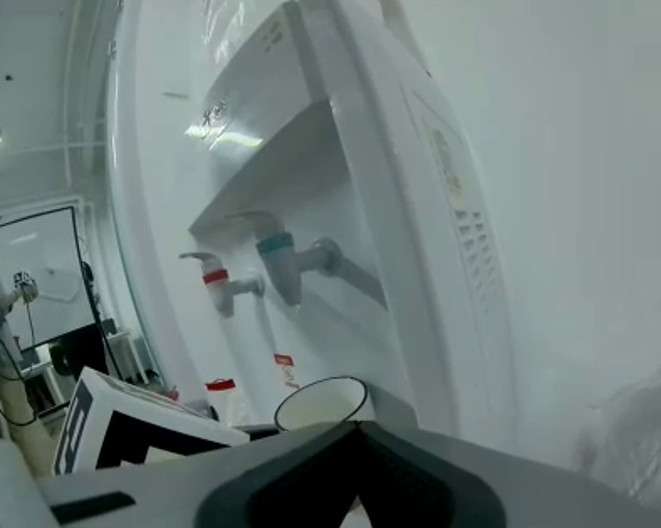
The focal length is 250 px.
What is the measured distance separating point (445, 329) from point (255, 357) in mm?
255

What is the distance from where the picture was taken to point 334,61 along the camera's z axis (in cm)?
12.7

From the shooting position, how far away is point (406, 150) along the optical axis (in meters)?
0.134

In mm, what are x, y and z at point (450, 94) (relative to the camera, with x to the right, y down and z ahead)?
(170, -259, 320)

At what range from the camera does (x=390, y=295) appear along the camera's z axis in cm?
13.6

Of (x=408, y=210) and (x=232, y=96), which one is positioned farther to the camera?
(x=232, y=96)

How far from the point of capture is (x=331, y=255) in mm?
195

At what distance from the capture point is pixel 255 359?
12.08 inches

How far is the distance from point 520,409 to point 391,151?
17.66 inches

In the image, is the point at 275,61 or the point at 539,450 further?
the point at 539,450

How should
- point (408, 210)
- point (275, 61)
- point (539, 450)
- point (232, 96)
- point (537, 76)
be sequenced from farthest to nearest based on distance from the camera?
point (539, 450)
point (537, 76)
point (232, 96)
point (275, 61)
point (408, 210)

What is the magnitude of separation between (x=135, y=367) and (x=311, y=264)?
3756mm

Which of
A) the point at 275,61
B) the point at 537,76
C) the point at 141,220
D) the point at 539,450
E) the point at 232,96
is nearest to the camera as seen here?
the point at 275,61

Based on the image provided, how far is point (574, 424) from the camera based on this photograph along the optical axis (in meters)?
0.244

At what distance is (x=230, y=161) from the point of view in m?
0.203

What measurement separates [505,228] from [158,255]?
814mm

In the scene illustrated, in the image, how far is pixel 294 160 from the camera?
0.191 meters

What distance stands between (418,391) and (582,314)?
314 mm

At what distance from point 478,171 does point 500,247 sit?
113 mm

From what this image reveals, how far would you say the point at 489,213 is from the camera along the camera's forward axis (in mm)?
318

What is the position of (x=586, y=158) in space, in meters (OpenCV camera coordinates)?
(0.320, -0.148, 0.221)

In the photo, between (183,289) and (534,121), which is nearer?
(534,121)

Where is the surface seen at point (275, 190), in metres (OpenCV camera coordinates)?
(-0.048, -0.064, 0.218)
